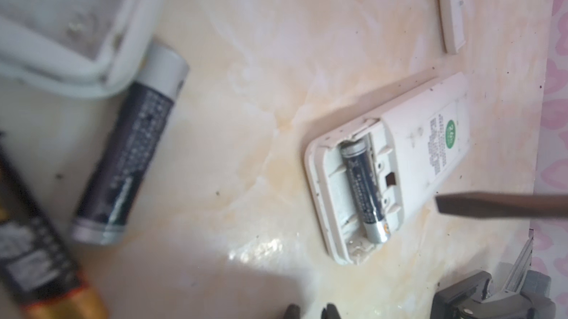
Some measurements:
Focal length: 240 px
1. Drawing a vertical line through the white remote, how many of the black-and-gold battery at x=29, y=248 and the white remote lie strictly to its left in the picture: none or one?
one
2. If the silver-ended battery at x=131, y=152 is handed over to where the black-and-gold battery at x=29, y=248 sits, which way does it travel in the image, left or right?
left
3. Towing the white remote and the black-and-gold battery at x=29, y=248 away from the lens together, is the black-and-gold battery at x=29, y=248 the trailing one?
yes
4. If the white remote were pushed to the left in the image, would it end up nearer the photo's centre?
yes
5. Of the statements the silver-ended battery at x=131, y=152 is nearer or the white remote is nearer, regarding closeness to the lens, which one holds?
the silver-ended battery is nearer
